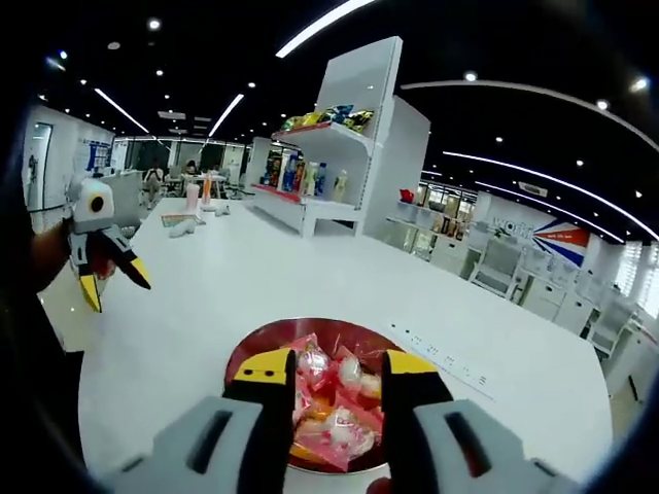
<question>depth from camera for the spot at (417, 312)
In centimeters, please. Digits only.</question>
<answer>51.2</answer>
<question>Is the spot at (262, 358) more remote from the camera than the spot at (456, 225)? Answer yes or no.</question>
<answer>No.</answer>
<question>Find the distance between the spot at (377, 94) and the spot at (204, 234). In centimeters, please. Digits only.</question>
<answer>114.2</answer>
